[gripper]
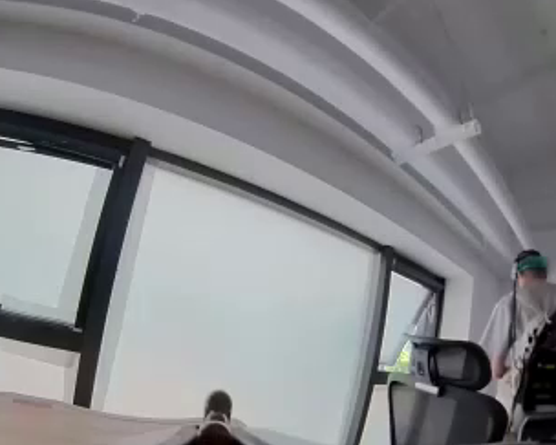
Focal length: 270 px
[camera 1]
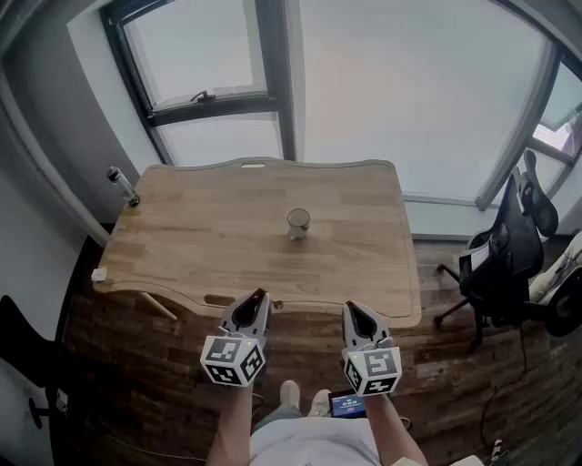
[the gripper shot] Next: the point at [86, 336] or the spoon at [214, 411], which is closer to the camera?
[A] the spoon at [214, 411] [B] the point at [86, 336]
[A] the spoon at [214, 411]
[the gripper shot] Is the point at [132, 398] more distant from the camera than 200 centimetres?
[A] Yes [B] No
[B] No
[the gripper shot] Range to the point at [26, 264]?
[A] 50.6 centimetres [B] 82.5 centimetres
[B] 82.5 centimetres
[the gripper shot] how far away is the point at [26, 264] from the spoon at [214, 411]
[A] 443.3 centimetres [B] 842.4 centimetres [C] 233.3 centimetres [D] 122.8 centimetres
[D] 122.8 centimetres
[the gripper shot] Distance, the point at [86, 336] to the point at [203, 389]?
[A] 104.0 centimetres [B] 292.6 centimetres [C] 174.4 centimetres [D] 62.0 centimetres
[D] 62.0 centimetres
